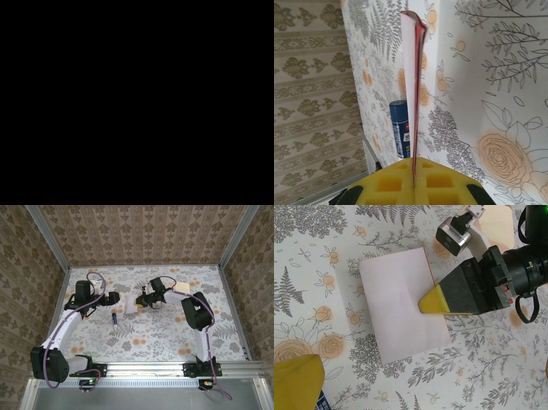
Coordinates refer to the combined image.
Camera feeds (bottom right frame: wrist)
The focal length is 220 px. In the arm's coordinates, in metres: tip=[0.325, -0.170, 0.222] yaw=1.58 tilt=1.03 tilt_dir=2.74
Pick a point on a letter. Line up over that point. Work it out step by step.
Letter: at (395, 302)
Going straight down, the gripper lands at: (333, 379)
Offset right in the image ≈ 0.047 m
Offset up in the image ≈ 0.084 m
Image right, in the arm's axes = (cos(yaw), sin(yaw)) = (cos(1.58), sin(1.58)) = (-0.009, 1.000)
Image up, in the arm's axes = (-sin(yaw), cos(yaw)) = (-1.000, -0.009)
Move = offset right × image right + offset up × image up = 0.047 × (-0.009, 1.000) + 0.084 × (-1.000, -0.009) = (-0.084, 0.046) m
Goal = tip + move = (0.325, -0.170) + (-0.084, 0.046) = (0.241, -0.124) m
Length of the move = √((-0.084)² + 0.046²) = 0.096 m
Already lined up (within 0.02 m)? 0.096 ≥ 0.02, so no
